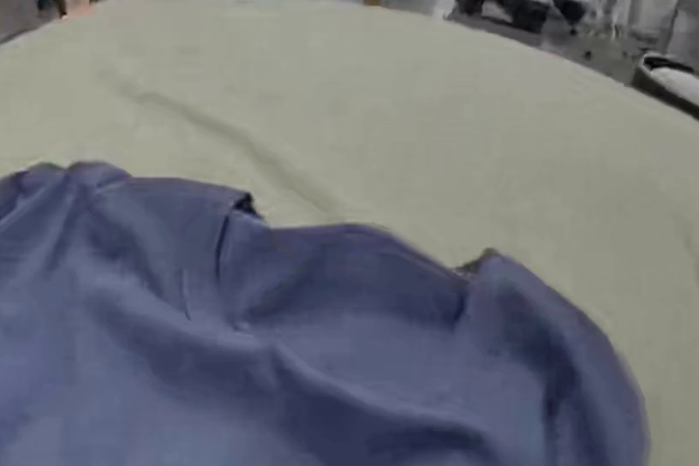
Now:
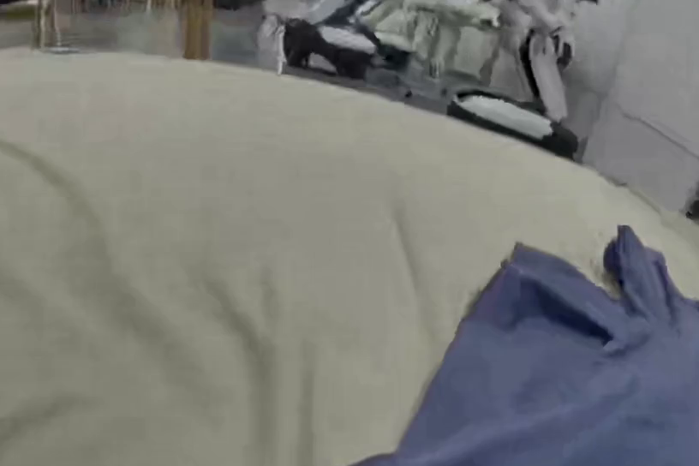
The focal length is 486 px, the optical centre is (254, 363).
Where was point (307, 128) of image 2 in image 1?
[555, 120]
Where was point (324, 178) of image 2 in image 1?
[595, 200]
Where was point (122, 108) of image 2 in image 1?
[348, 76]
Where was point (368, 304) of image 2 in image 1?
[670, 402]
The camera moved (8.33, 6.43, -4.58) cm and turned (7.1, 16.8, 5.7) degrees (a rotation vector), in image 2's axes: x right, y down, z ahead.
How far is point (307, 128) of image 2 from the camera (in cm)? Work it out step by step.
In image 1: (555, 120)
Lens distortion: too large to triangulate
Depth by eye ≈ 50.9 cm
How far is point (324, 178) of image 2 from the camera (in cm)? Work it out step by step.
In image 1: (595, 200)
Lens distortion: too large to triangulate
Depth by eye ≈ 41.1 cm
